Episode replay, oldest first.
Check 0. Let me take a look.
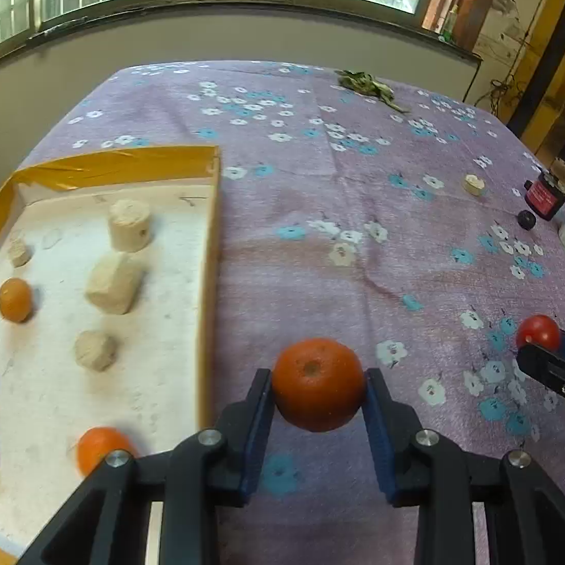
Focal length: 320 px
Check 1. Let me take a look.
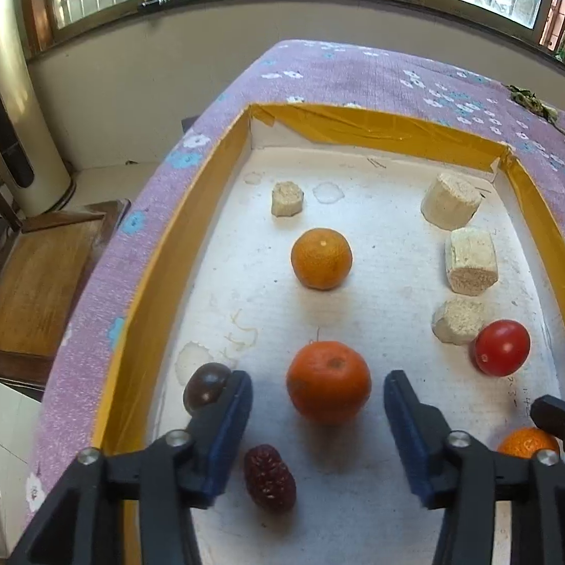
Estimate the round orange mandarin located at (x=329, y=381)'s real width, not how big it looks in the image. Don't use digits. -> three centimetres
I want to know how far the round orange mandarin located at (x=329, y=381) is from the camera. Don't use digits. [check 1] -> twelve centimetres
